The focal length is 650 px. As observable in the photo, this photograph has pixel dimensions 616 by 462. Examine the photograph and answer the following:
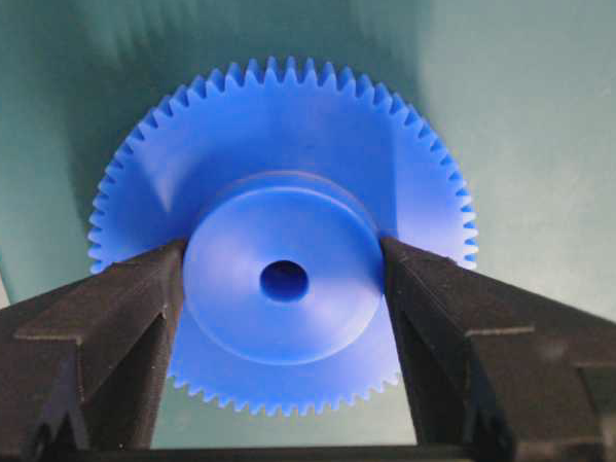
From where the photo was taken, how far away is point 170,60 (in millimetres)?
166

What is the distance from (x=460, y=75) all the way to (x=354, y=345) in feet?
0.264

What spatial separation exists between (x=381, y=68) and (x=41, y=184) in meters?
0.098

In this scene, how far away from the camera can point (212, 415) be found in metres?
0.220

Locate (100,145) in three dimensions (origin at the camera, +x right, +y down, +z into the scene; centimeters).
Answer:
(-5.6, -2.3, 17.6)

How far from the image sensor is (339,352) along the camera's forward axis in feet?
0.624

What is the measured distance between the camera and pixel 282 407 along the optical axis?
7.75 inches

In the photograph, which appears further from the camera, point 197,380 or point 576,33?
point 197,380

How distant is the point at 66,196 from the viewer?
0.183 metres

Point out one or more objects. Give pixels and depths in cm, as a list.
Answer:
- small gear (285, 238): 17.7 cm

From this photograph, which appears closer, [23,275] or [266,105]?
[266,105]

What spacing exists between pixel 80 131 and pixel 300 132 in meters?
0.059

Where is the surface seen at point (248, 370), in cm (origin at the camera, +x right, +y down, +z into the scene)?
(-1.8, 4.1, 19.3)

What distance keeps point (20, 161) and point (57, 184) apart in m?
0.011

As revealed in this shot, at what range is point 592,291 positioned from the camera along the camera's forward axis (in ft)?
0.659

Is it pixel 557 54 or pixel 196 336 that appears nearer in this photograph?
pixel 557 54

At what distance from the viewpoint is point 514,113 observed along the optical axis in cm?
17.5

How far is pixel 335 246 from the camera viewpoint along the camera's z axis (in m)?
0.167
